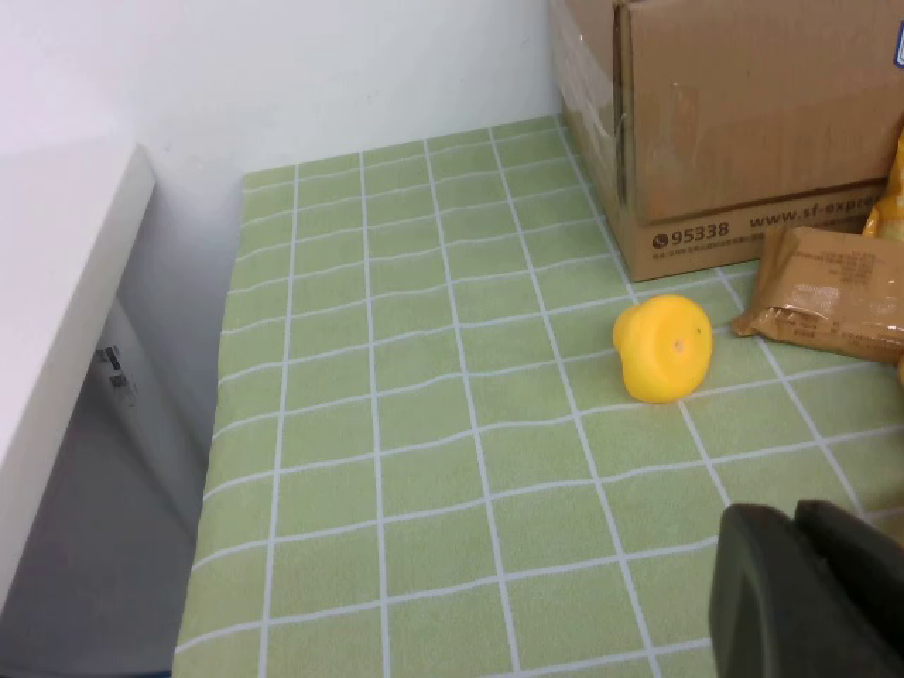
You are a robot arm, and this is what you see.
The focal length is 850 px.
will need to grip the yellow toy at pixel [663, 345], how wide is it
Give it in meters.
0.044
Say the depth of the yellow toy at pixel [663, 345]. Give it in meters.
0.382
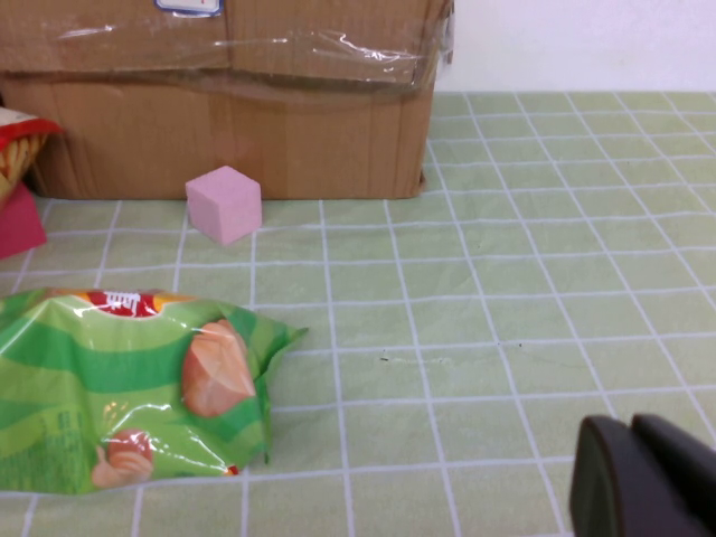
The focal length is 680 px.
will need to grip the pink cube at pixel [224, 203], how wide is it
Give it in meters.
0.055
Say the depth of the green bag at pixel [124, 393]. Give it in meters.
0.301
